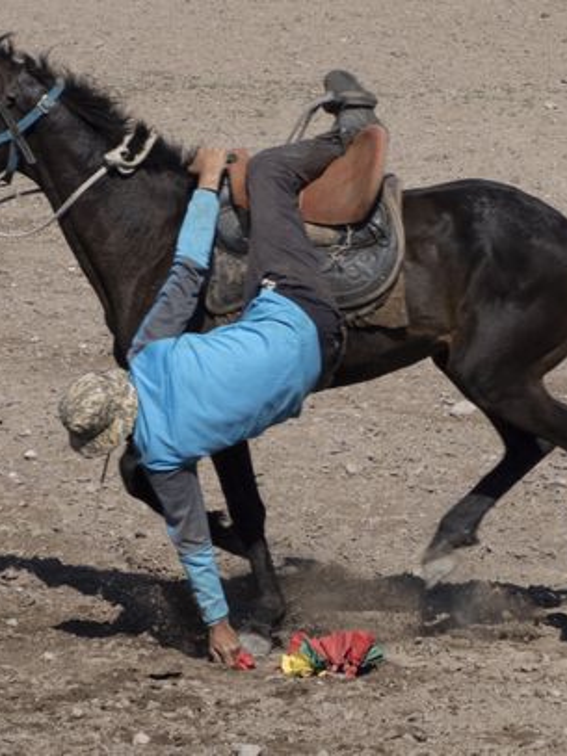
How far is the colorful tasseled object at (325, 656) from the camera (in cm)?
1521.9
